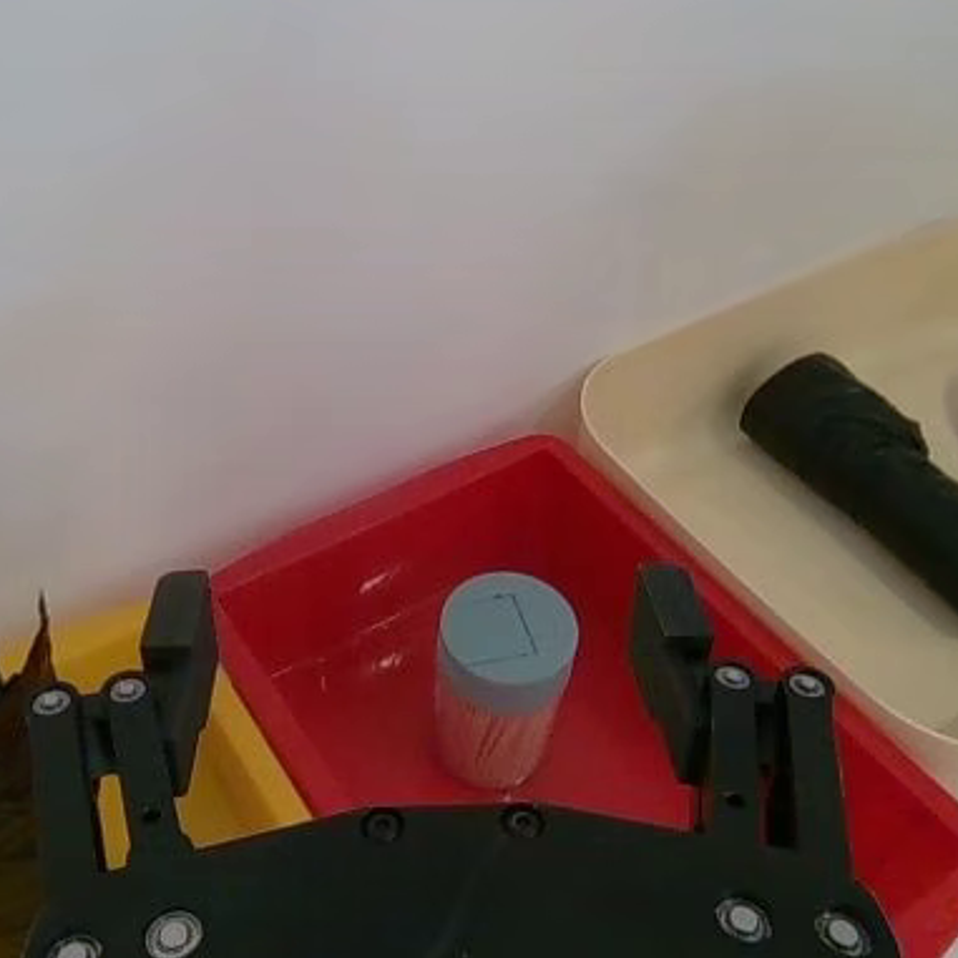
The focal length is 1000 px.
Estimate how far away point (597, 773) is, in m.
0.41
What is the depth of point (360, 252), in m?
0.36
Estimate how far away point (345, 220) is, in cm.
34.9
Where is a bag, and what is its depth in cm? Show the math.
Position in the image: (898, 486)
Edge pixels: (867, 534), (930, 459)
Size in the image = sqrt((930 - 867)^2 + (534 - 459)^2) = 98 px
True size: about 4.7 cm
Depth = focal length * true size / size in the image = 1000 * 4.7 / 98 = 48.0 cm
